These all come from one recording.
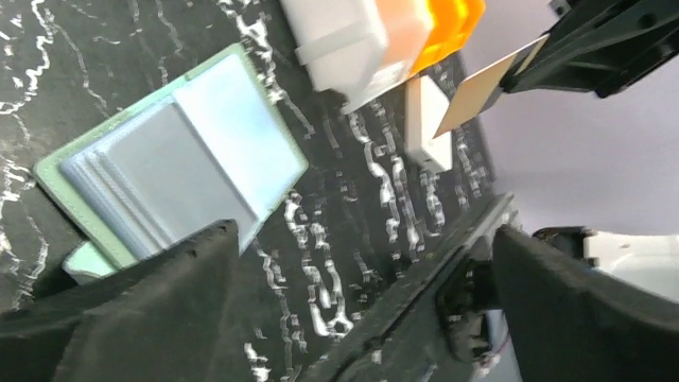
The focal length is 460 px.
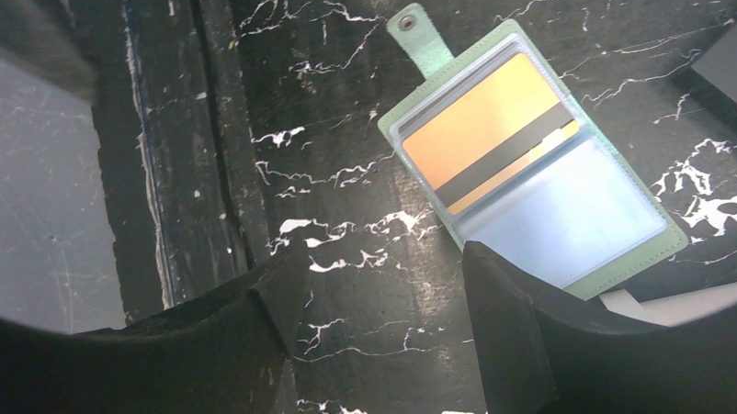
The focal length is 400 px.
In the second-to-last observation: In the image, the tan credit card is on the right.
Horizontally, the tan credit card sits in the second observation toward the right.
